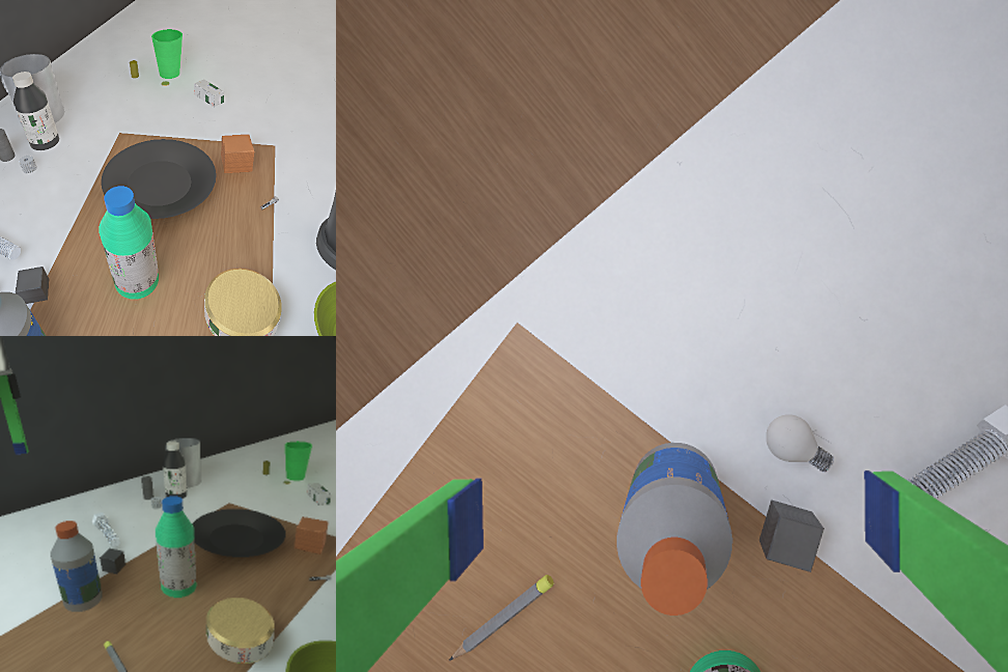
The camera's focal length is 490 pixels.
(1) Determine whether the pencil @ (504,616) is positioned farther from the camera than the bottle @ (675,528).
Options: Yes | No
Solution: Yes
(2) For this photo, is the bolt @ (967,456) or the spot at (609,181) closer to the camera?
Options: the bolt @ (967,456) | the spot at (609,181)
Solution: the bolt @ (967,456)
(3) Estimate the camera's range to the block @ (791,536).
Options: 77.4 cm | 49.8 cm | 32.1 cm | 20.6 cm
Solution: 32.1 cm
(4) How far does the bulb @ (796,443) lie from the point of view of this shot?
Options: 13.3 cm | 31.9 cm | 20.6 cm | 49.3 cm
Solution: 31.9 cm
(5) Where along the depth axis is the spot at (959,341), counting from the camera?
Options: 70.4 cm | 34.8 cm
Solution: 34.8 cm
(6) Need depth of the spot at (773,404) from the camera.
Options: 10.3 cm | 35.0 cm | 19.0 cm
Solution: 35.0 cm
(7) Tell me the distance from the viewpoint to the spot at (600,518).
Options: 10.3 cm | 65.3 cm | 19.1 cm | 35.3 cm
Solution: 35.3 cm
